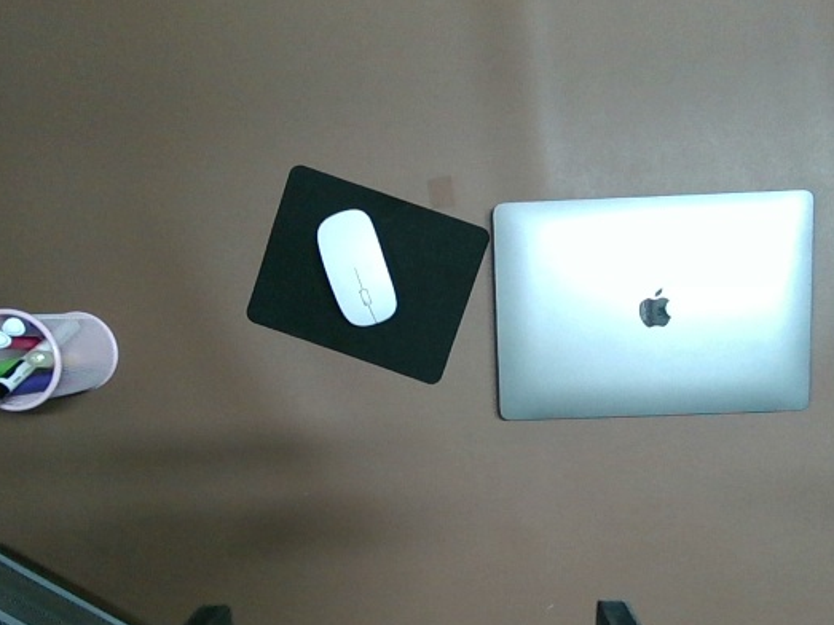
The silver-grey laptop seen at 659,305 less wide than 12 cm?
no
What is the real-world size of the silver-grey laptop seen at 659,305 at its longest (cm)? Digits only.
30.2
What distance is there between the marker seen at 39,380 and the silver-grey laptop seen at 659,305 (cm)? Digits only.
58.0
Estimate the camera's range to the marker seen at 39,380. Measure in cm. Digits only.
55.4
